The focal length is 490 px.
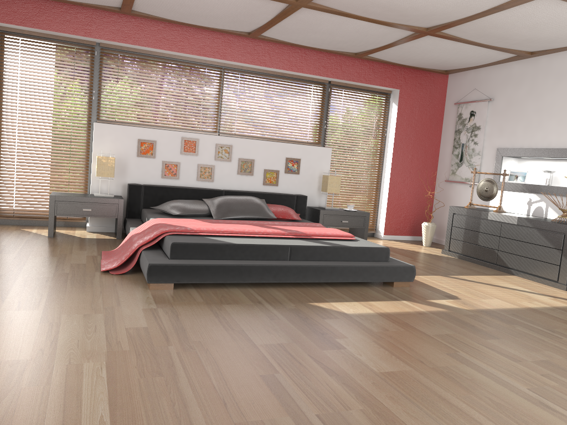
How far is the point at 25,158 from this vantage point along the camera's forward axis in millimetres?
5380

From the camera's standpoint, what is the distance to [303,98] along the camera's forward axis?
646 centimetres

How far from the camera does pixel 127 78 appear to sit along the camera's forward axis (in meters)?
5.66

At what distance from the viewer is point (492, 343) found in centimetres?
287

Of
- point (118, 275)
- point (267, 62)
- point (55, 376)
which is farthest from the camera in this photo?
point (267, 62)

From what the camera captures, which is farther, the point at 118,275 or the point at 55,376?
the point at 118,275

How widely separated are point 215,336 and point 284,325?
0.46 meters

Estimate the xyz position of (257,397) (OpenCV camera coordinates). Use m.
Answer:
(-0.10, 0.74, 1.96)

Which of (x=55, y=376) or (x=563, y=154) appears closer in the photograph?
(x=55, y=376)

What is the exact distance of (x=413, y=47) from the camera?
18.0ft

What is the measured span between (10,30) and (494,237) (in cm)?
564

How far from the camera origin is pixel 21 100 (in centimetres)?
528

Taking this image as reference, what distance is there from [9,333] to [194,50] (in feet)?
13.7

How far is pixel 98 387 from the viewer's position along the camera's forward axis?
1919 millimetres

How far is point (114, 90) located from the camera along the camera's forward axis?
18.6 feet

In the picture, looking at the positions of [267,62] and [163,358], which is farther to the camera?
[267,62]

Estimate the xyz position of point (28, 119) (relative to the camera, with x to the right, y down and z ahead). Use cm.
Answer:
(-280, -102, 539)

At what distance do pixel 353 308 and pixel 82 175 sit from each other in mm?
3737

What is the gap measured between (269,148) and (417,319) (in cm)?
340

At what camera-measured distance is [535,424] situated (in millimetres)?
1942

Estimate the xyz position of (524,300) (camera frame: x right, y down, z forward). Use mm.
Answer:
(1977, 721, 4035)

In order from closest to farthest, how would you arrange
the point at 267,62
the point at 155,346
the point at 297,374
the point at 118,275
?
the point at 297,374 → the point at 155,346 → the point at 118,275 → the point at 267,62

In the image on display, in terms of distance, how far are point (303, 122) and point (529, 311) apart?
3.78m
